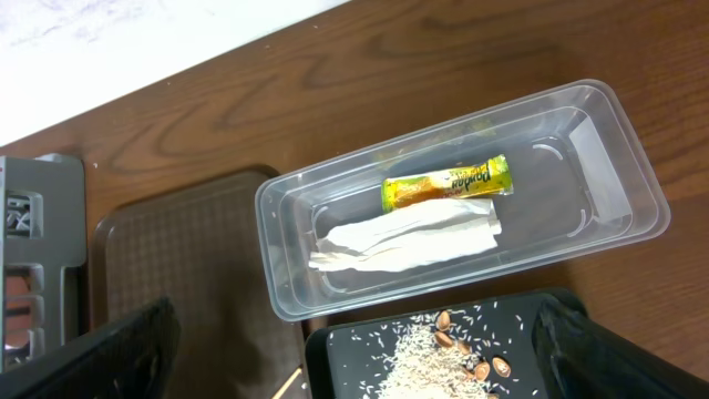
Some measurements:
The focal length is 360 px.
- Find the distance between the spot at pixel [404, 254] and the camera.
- 37.0 cm
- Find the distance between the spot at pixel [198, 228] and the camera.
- 47.3 cm
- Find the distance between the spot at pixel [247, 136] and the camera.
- 47.7 cm
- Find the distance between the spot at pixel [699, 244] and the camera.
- 32.5 cm
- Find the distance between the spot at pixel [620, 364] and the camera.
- 6.5 cm
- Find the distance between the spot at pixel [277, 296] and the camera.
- 34.3 cm
